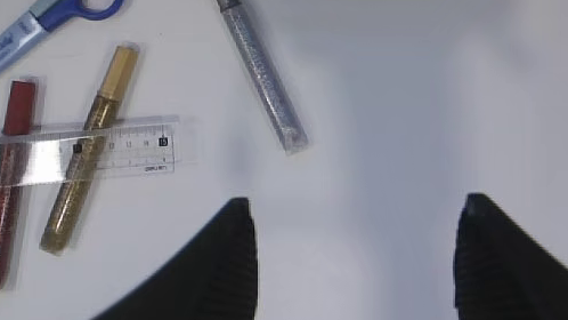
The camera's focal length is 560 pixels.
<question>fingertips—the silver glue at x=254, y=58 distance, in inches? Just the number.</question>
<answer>9.2</answer>
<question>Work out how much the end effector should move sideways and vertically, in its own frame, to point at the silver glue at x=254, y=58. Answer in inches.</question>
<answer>2.2 to the left, 1.9 down</answer>
